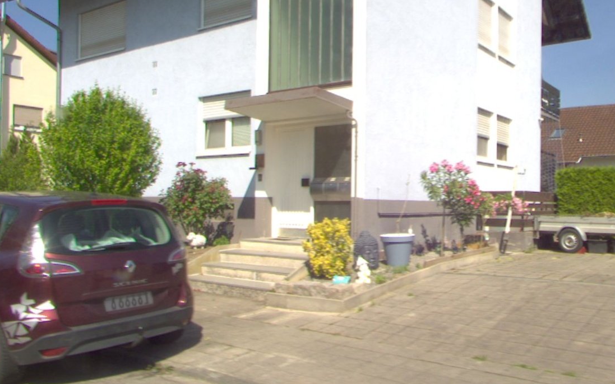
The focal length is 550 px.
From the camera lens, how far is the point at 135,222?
6.26 m

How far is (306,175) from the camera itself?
10854 mm

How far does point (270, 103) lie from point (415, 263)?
3.64 metres

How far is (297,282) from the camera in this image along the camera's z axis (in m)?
8.44

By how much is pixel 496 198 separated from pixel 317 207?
471 centimetres

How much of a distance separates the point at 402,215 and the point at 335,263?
278cm

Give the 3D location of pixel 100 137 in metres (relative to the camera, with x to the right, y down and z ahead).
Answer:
(-3.55, -0.92, 10.39)

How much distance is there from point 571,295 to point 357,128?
177 inches

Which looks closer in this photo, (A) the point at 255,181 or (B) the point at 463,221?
(B) the point at 463,221

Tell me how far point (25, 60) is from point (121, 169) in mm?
26029

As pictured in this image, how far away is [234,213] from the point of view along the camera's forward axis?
12.6 meters

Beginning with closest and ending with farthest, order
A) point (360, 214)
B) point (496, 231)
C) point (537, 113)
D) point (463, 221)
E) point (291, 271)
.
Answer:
1. point (291, 271)
2. point (360, 214)
3. point (463, 221)
4. point (496, 231)
5. point (537, 113)

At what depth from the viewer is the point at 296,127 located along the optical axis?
11.0 metres

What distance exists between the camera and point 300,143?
11027 mm

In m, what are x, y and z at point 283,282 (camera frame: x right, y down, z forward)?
(-0.33, 1.25, 8.09)

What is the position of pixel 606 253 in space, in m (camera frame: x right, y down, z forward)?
(6.62, 1.33, 11.37)

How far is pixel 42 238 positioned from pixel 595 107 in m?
32.4

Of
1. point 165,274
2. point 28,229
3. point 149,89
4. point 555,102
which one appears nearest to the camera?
point 28,229

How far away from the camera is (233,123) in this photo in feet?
41.9

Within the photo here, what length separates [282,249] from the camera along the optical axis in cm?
1015

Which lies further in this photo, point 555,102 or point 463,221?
point 555,102

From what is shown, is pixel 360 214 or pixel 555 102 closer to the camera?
pixel 360 214

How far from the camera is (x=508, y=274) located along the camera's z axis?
8.75 metres
